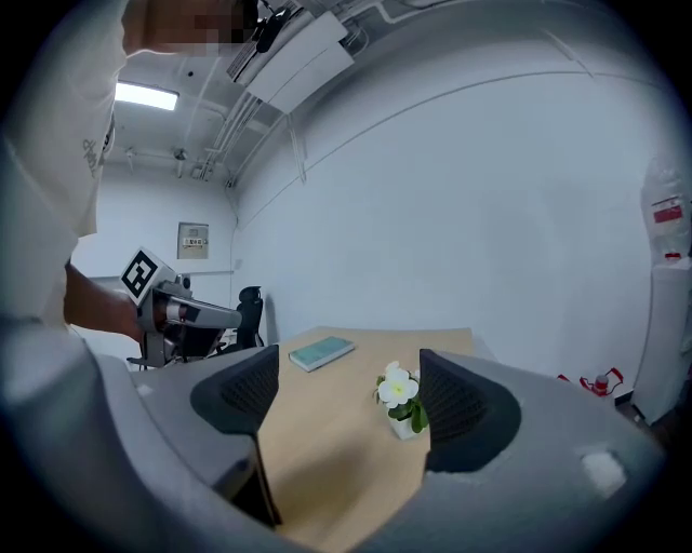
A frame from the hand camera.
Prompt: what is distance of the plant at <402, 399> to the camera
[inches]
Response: about 8.4 in

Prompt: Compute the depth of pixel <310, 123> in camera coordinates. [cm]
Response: about 125.9 cm

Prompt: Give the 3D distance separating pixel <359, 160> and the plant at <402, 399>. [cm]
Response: about 124.7 cm

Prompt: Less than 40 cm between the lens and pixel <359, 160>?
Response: no

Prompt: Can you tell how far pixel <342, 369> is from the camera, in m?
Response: about 0.538 m

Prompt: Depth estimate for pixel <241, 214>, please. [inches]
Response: about 85.0 in

